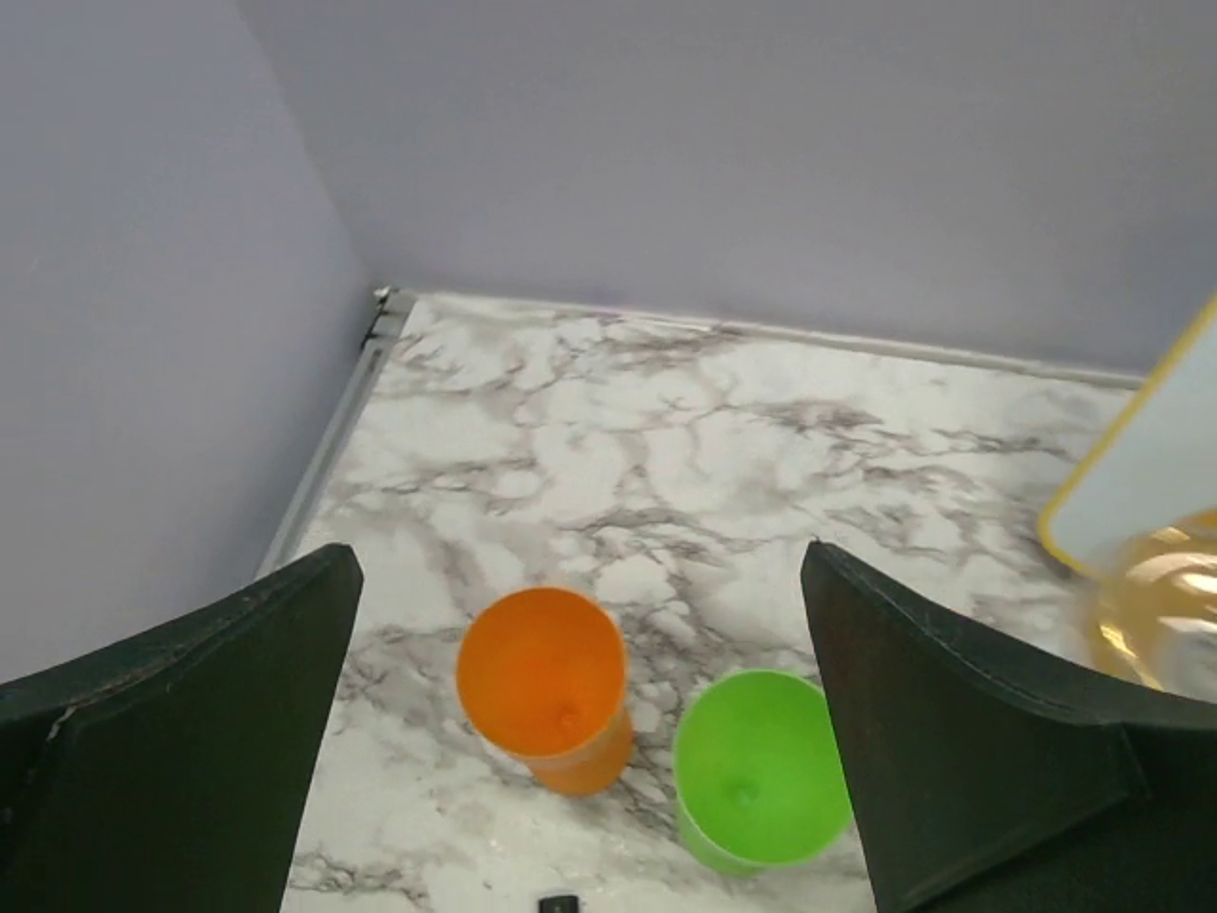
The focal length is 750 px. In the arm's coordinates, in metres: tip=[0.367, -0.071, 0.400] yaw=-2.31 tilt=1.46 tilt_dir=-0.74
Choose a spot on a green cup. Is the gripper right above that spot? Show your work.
Green cup: pixel (763, 797)
Going straight down, the gripper lands at: (624, 833)
Gap right in the image: about 0.076 m
Gap up in the image: about 0.004 m
Image right, in the arm's axes = (cos(yaw), sin(yaw)) = (cos(-2.31), sin(-2.31)) = (-0.674, -0.739)
Image up, in the arm's axes = (-sin(yaw), cos(yaw)) = (0.739, -0.674)
Move = gap right * image right + gap up * image up = 0.076 * (-0.674, -0.739) + 0.004 * (0.739, -0.674) = (-0.048, -0.059) m
New position = tip + move = (0.367, -0.071) + (-0.048, -0.059) = (0.319, -0.130) m
Length of the move = sqrt((-0.048)^2 + (-0.059)^2) = 0.076 m
Lined up (within 0.02 m)? 0.076 >= 0.02, so no
